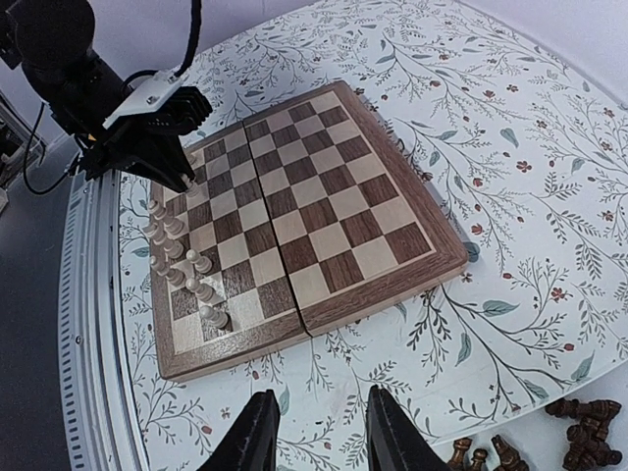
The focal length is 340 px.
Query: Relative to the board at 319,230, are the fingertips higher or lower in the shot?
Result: In the shot, the fingertips appear lower than the board at 319,230.
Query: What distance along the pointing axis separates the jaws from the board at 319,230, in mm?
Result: Looking down the gripper's axis, the fingertips are behind the board at 319,230 by 207 mm.
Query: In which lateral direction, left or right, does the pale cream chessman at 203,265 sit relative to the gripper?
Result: To line up with the pale cream chessman at 203,265, the gripper must shift left.
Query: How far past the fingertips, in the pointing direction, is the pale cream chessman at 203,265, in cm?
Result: Projected onto the approach axis, the distance from the fingertips to the pale cream chessman at 203,265 comes to 19.6 cm.
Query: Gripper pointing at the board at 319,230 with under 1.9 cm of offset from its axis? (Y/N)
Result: N
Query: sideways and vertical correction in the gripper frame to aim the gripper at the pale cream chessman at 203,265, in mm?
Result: The alignment correction needed for the pale cream chessman at 203,265 in the end effector's frame is 105 mm left and 67 mm down.
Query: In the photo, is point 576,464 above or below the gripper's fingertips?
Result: Point 576,464 appears below the gripper's fingertips in the photo.
